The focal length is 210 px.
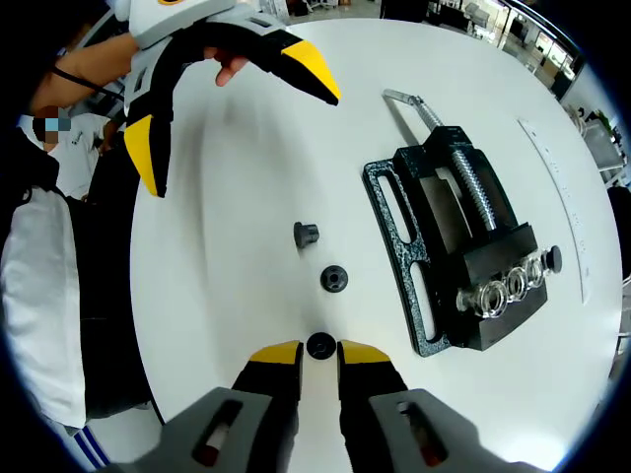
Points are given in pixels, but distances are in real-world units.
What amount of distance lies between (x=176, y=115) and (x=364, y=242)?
334 millimetres

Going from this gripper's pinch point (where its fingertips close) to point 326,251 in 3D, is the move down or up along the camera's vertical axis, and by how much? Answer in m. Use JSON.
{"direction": "up", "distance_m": 0.056}

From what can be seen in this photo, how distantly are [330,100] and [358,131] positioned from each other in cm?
8.2

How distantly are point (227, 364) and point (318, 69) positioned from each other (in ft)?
0.700

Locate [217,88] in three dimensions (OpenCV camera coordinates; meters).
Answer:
(-0.156, -0.240, 0.226)

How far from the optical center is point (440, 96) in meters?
0.178

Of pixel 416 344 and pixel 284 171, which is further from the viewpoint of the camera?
pixel 284 171

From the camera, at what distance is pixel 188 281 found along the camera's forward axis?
155mm

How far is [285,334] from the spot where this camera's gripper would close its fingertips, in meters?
0.030

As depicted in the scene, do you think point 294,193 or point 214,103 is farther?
point 214,103

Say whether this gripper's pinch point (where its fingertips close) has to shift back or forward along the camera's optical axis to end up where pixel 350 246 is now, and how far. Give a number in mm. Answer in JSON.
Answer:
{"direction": "forward", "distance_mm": 22}

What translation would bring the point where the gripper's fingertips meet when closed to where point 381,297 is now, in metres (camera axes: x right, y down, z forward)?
(0.039, -0.025, 0.011)

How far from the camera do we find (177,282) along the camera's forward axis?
0.512ft

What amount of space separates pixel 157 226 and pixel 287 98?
0.203 metres

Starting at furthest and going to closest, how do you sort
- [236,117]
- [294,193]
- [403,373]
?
[236,117] → [294,193] → [403,373]

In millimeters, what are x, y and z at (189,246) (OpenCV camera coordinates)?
(-116, 3, 163)

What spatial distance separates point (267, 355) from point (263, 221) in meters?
0.104

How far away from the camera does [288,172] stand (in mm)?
168

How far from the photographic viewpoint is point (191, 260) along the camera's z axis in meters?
0.159

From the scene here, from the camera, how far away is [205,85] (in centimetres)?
23.7

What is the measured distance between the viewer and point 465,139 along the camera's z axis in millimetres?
112

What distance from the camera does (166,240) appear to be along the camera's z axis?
16.8 cm

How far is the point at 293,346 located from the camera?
0.307 ft

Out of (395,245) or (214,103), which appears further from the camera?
(214,103)

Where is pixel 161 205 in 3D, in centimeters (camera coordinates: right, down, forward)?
(-17.4, -4.2, 18.0)

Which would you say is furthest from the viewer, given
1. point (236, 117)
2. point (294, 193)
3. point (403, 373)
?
point (236, 117)

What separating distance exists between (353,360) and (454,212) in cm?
11.3
